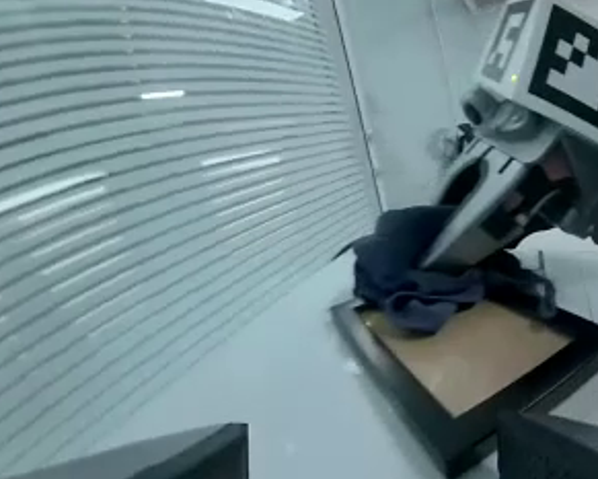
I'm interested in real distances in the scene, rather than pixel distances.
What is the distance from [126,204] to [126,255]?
0.063m

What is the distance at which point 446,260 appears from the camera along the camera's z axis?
18.9 cm

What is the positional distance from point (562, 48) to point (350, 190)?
25.10 inches

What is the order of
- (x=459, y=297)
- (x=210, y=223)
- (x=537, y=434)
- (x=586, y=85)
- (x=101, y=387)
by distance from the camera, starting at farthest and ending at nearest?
(x=210, y=223) → (x=101, y=387) → (x=459, y=297) → (x=586, y=85) → (x=537, y=434)

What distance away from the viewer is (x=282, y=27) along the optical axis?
0.591 m

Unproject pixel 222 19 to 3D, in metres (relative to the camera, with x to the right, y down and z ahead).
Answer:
(-0.144, -0.379, 0.487)

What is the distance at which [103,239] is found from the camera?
0.353m

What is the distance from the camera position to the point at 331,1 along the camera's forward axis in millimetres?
712

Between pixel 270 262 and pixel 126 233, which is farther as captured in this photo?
pixel 270 262

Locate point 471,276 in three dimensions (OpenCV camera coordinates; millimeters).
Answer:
(120, 25, 194)

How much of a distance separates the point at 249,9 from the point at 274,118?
0.219 metres

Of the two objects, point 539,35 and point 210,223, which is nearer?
point 539,35

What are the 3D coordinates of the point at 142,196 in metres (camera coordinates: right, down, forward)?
(-0.203, -0.057, 0.396)

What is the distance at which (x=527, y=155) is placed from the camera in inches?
5.42

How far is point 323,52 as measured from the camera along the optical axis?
0.689m

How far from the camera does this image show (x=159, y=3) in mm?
400

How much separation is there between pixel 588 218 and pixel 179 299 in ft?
1.477

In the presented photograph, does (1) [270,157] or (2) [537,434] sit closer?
(2) [537,434]

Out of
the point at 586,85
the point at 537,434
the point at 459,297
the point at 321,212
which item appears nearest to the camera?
the point at 537,434

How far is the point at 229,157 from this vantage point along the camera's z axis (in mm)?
502

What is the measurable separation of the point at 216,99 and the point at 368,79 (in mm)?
512

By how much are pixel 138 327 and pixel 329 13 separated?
80.6 centimetres

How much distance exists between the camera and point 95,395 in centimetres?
31.0
